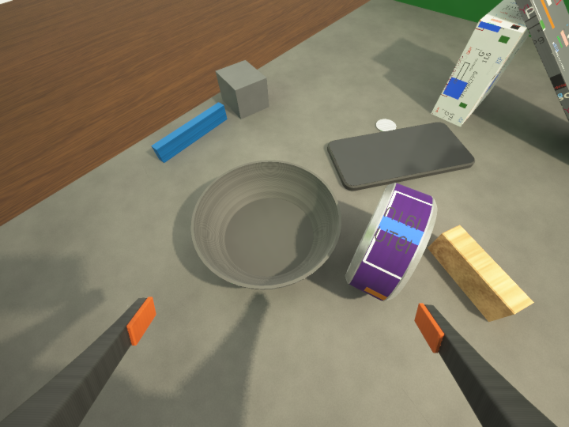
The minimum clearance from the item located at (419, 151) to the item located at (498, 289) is 74 millimetres.
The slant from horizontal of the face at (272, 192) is 52°.
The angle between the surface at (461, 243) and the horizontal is 0°.
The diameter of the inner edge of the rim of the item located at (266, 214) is 119 millimetres.
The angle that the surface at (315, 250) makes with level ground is 53°.
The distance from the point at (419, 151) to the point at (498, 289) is 165 millimetres.
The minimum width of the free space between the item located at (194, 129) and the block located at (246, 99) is 14 millimetres.
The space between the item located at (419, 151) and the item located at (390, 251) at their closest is 45 millimetres.
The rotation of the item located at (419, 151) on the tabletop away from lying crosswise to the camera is 13°.
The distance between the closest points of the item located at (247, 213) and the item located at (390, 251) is 15 millimetres.
